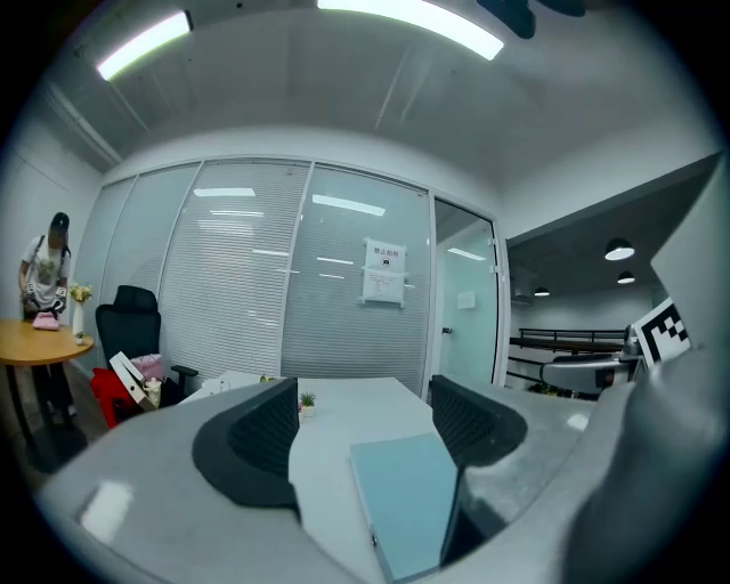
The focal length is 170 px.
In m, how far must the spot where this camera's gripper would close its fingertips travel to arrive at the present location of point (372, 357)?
1.141

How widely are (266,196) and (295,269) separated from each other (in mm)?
640

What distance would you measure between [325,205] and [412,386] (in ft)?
5.044

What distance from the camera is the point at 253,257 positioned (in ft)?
3.414

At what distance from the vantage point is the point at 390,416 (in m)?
0.570

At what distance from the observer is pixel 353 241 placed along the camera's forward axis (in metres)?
1.219

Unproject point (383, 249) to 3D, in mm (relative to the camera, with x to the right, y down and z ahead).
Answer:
(125, -342, 1262)

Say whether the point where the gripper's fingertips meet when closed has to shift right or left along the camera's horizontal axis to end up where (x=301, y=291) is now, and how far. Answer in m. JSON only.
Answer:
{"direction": "left", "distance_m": 0.443}

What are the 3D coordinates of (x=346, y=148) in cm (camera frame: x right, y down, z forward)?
(-19.0, -132.3, 127.8)

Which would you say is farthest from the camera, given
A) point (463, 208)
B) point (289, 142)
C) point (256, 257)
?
point (463, 208)

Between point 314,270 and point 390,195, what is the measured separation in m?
0.901

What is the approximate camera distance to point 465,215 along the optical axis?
1.631 meters

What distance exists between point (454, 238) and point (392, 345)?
1698mm

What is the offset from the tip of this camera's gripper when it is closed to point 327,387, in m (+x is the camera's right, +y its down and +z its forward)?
(-0.207, 0.418, 0.694)

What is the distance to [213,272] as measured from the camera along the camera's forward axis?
961mm

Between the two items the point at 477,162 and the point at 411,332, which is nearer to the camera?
the point at 411,332

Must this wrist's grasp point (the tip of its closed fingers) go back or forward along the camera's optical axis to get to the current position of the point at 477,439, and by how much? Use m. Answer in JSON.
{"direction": "back", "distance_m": 0.062}

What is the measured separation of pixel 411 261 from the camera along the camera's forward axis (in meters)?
1.318

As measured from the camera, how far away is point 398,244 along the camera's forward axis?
4.282 ft

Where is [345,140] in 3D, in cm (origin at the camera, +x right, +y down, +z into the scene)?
(-20.6, -143.7, 128.3)

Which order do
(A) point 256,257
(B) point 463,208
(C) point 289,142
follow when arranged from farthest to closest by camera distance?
(B) point 463,208, (C) point 289,142, (A) point 256,257

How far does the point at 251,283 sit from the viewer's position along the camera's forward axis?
1.023 metres

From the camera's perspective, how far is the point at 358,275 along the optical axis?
120.7 cm

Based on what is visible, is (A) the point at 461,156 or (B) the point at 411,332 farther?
(A) the point at 461,156

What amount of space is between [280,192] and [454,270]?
2185mm

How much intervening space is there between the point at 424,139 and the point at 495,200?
111.3 cm

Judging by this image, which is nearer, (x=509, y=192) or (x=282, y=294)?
(x=282, y=294)
